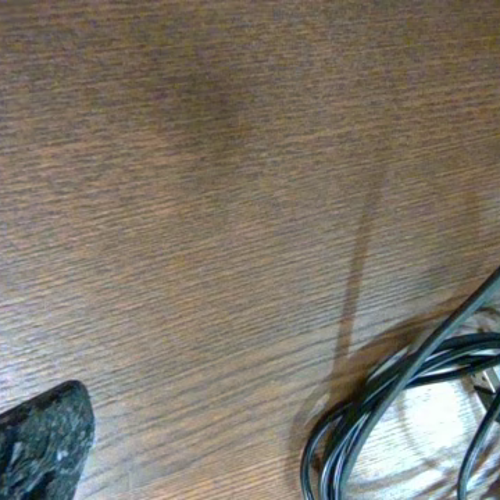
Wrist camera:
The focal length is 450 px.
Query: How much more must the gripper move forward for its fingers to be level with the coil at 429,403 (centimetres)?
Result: 7.0 cm
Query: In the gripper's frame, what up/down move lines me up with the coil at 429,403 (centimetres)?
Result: 6.8 cm down
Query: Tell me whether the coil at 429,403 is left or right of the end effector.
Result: right
